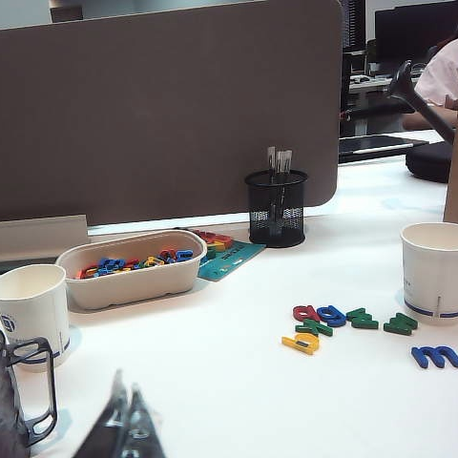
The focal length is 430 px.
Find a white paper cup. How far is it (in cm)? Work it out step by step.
Position in the image: (434, 290)
Edges: (434, 222), (434, 322)
Span in the image = 322 - 222 = 100 px
True span ≈ 10.1 cm
Distance from the camera = focal length · true span / span in the image = 430 · 10.1 / 100 = 43.4 cm
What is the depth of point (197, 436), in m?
0.328
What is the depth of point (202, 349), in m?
0.428
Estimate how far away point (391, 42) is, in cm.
365.3
